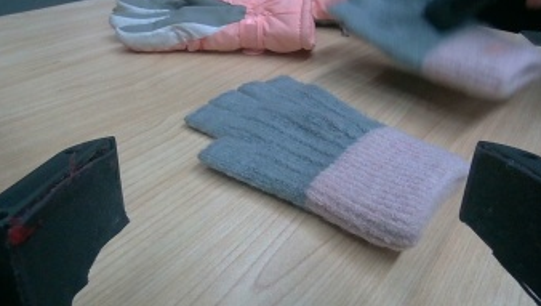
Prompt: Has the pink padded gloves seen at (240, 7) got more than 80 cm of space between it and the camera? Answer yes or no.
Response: No

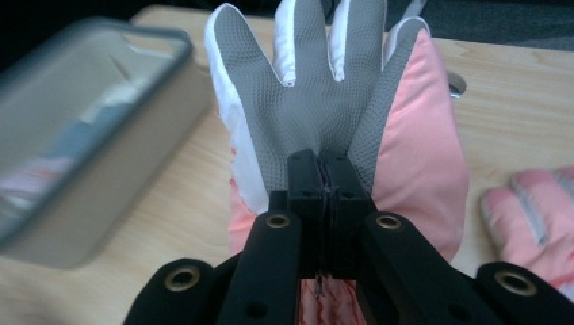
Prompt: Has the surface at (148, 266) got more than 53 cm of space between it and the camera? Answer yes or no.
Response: No

